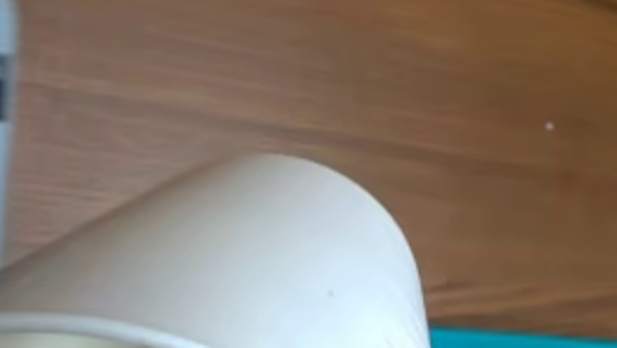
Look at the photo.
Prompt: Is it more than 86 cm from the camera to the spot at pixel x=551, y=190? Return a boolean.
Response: false

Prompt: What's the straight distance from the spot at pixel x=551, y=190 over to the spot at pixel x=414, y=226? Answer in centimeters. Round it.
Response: 14 cm

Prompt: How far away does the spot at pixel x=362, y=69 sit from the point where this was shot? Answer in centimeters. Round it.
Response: 54 cm

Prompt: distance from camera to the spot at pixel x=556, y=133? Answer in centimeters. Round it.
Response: 61 cm

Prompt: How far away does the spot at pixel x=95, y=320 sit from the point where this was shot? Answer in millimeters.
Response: 75 mm

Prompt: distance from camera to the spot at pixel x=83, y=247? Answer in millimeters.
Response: 97 mm

